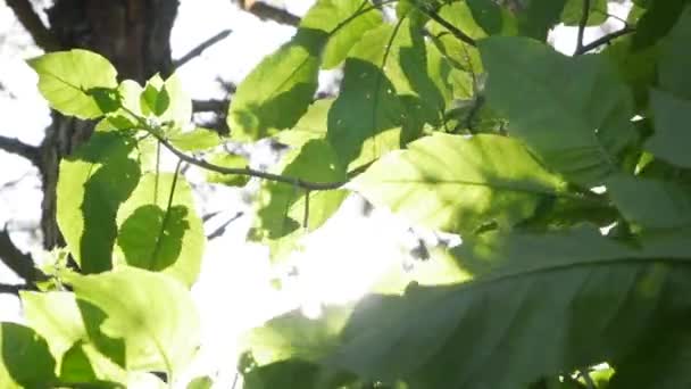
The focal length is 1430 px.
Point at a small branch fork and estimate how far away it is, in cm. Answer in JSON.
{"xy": [251, 171], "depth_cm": 90.0}
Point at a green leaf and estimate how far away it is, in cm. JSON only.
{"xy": [459, 181], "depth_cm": 66.1}
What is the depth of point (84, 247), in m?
0.855
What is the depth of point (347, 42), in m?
0.927
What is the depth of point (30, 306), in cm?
65.7
